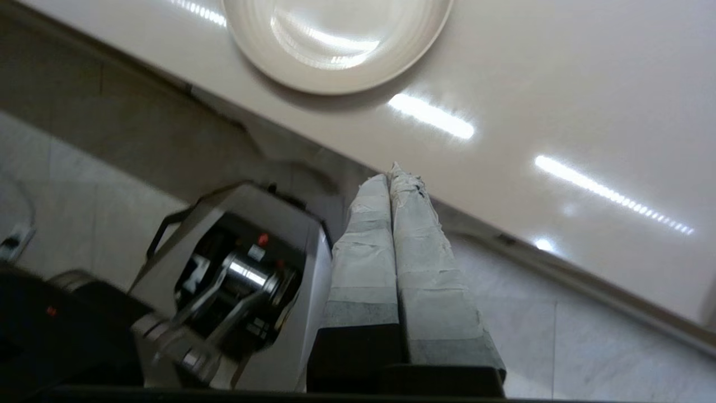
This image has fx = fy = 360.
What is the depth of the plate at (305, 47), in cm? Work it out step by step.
Real size ~ 16.9 cm
Endpoints: (239, 47), (429, 47)
Size in the image = 429 - 239 = 190 px
Depth = focal length * real size / size in the image = 360 * 16.9 / 190 = 32.0 cm
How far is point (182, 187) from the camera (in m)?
1.236
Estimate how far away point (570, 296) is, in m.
1.148
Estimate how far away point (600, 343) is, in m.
1.144
